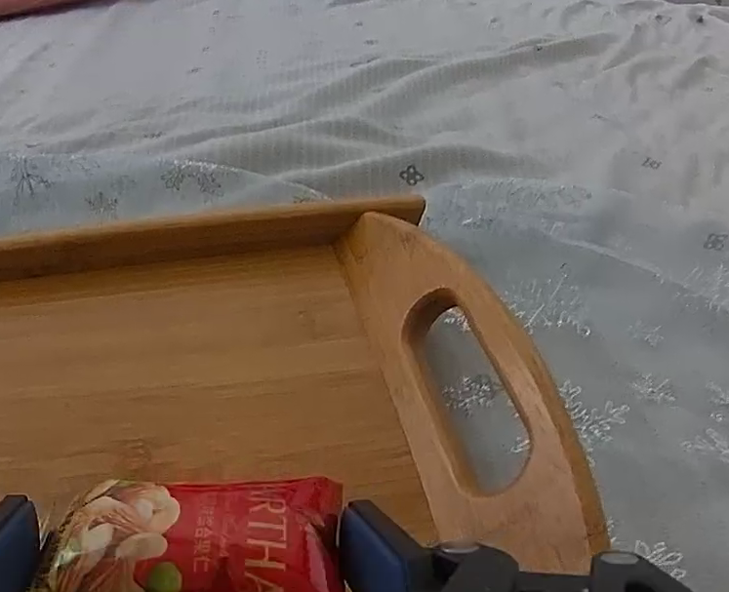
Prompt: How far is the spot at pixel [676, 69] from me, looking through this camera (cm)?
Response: The camera is 59.5 centimeters from the spot at pixel [676, 69].

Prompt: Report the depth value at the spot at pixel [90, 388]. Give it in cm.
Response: It's roughly 23.4 centimeters from the lens.

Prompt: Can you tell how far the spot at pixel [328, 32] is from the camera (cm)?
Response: About 67.1 centimeters from the camera.

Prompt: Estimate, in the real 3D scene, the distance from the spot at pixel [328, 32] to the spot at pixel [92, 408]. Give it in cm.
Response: I get 53.5 centimeters.

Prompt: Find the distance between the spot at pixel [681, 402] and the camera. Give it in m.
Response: 0.241 meters, roughly.

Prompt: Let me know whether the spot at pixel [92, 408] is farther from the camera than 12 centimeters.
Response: Yes.

